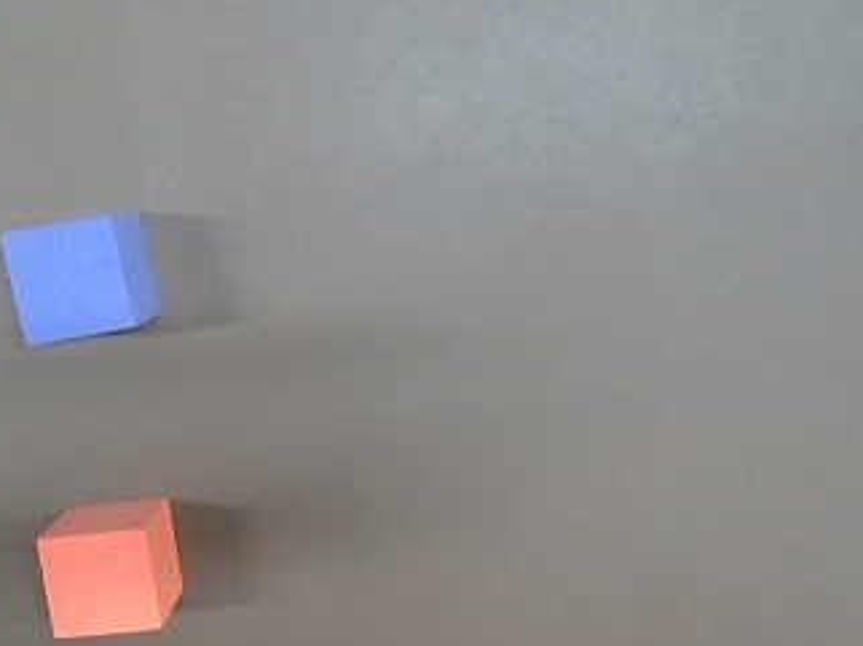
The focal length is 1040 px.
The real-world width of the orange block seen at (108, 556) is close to 75 millimeters.
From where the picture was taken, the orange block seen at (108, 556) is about 583 millimeters away.
